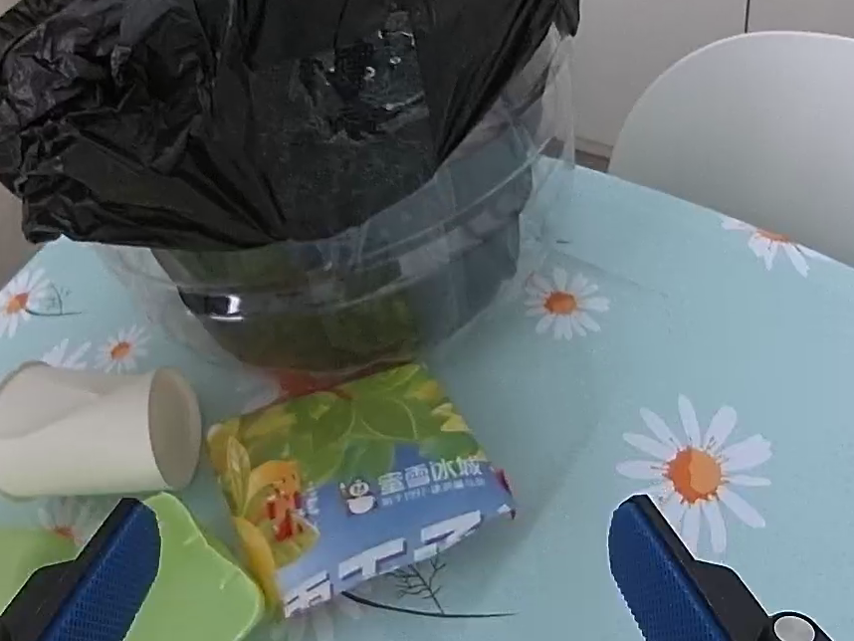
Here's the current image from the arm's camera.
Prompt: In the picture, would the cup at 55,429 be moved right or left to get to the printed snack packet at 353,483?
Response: Right

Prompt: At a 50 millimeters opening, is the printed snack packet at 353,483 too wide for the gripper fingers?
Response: Yes

